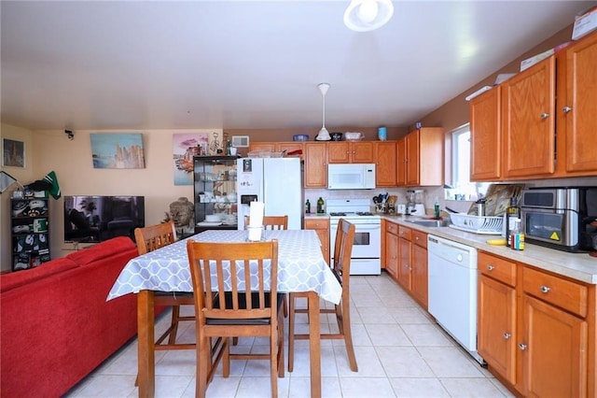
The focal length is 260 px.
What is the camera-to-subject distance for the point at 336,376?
169 centimetres

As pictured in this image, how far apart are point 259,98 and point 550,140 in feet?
8.62

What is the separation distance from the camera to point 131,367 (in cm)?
180

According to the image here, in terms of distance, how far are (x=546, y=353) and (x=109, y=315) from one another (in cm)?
261

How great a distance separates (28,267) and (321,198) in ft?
15.9

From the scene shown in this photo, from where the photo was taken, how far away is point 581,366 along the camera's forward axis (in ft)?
3.57

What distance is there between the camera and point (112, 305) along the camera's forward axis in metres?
1.82

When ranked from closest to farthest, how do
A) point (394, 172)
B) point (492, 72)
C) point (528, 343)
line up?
1. point (528, 343)
2. point (492, 72)
3. point (394, 172)

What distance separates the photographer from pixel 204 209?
12.7 ft

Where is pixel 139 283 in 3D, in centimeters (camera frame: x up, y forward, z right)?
(-46, 139, -86)

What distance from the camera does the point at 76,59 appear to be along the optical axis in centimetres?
214

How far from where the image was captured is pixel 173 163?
4531 mm

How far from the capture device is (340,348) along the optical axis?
2.01m

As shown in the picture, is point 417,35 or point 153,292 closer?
point 153,292

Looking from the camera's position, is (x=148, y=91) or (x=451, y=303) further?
(x=148, y=91)

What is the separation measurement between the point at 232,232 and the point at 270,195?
1293 mm

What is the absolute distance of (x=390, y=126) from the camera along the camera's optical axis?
4.48 m

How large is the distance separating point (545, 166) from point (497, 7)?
40.1 inches

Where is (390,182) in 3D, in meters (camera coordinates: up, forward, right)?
(0.27, 4.17, 1.50)

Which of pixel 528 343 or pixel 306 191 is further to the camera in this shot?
pixel 306 191

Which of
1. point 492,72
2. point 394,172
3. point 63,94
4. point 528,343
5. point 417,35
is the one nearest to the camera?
point 528,343

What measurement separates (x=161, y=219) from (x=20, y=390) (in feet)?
11.7

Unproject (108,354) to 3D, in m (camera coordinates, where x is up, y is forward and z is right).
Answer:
(-1.10, 1.80, -1.34)
